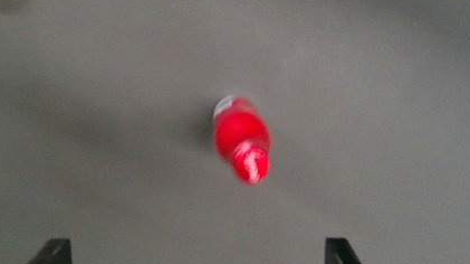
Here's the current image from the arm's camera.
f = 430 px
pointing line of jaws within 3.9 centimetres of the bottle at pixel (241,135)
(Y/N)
Y
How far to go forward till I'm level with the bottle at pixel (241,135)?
Approximately 19 centimetres.
